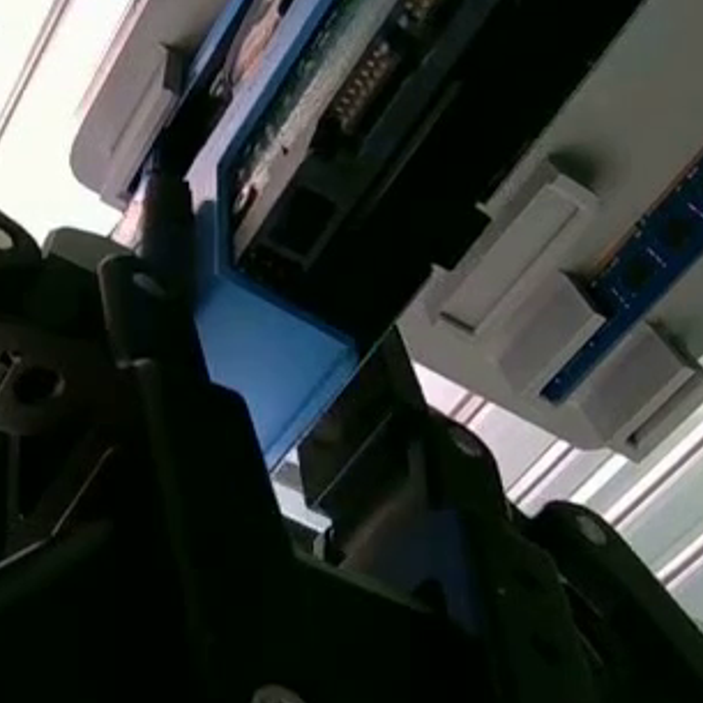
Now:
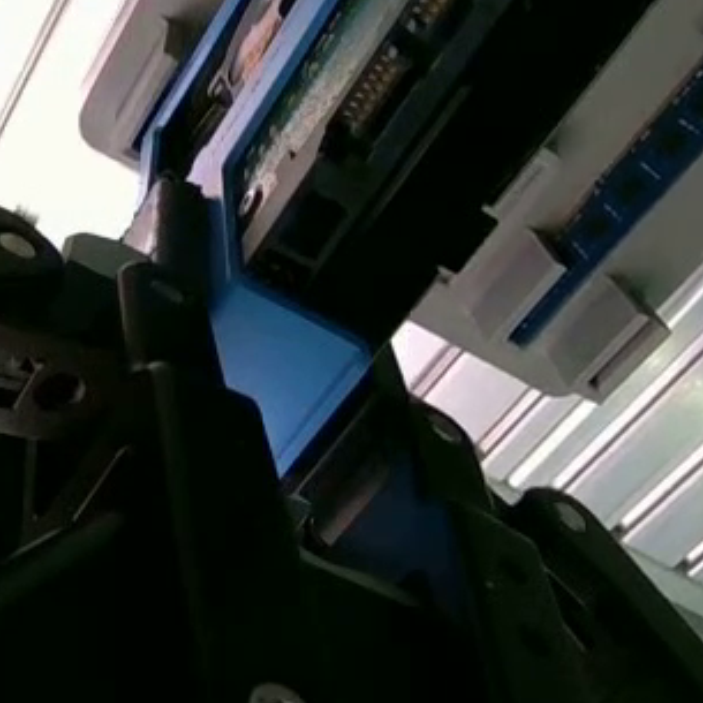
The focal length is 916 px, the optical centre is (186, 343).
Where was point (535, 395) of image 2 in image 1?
[565, 446]
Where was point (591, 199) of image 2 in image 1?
[630, 241]
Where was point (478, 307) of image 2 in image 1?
[505, 357]
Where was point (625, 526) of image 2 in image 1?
[659, 582]
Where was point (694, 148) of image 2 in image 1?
out of view
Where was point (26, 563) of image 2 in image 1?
on the gripper
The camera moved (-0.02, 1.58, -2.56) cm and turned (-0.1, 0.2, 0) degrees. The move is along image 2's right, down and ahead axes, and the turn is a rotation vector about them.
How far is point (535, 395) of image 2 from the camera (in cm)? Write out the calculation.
In image 1: (565, 446)
Lens distortion: small
Corrected for the turn = (565, 446) rotated by (0.1, -0.2, 0) degrees = (561, 444)
Parallax in y = 444 − 395 = 49 px
Pixels from centre = 444 − 343 = 101 px
Depth = (focal length × move down − pixels from centre × move ahead) / parallax = (916 × 1.58 − 101 × (-2.56)) / 49 = (1447.28 − (-258.56)) / 49 = 1705.84 / 49 = 34.8 cm
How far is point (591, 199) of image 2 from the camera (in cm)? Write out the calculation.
In image 1: (630, 241)
Lens distortion: small
Corrected for the turn = (630, 241) rotated by (0.1, -0.2, 0) degrees = (626, 240)
Parallax in y = 240 − 199 = 41 px
Pixels from centre = 240 − 343 = -103 px
Depth = (focal length × move down − pixels from centre × move ahead) / parallax = (916 × 1.58 − (-103) × (-2.56)) / 41 = (1447.28 − 263.68) / 41 = 1183.6 / 41 = 28.9 cm
